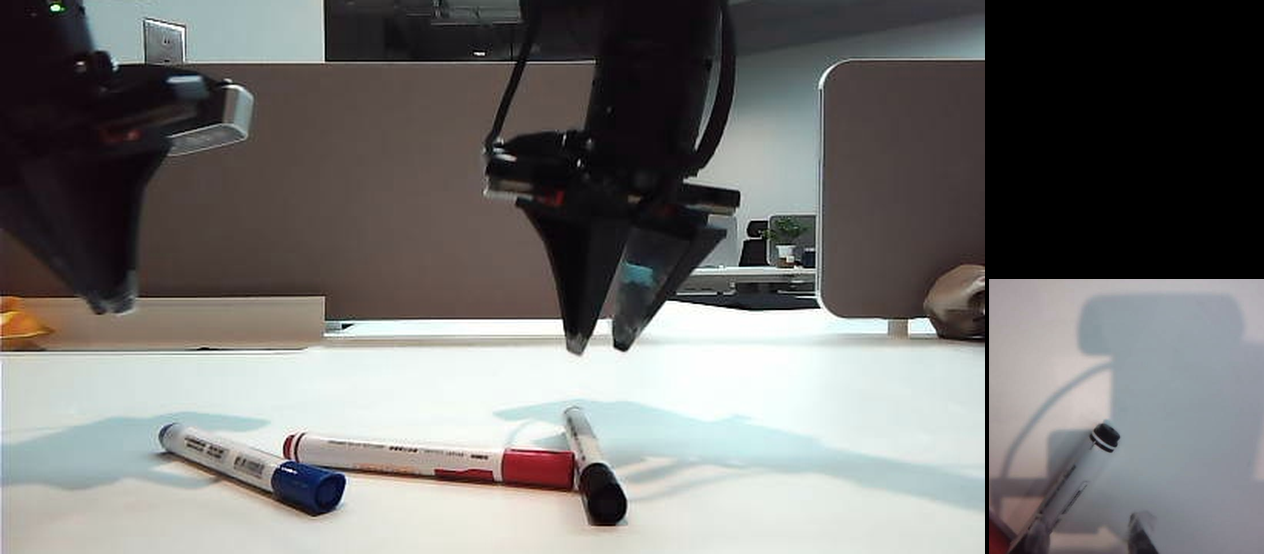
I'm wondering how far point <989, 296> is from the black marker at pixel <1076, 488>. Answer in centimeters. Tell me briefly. Measured point to point, the black marker at pixel <1076, 488> and point <989, 296> are 11.3 cm apart.
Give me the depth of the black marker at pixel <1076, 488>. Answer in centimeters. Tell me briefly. The estimated depth of the black marker at pixel <1076, 488> from the camera is 14.1 cm.
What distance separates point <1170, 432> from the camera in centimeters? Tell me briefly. The camera sees point <1170, 432> at a depth of 15.2 cm.
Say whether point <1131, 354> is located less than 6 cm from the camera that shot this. no
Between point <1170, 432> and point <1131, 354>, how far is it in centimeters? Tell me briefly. Taking depth into account, point <1131, 354> and point <1170, 432> are 5.0 cm apart.
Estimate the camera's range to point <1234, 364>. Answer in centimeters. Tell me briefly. The camera sees point <1234, 364> at a depth of 14.5 cm.
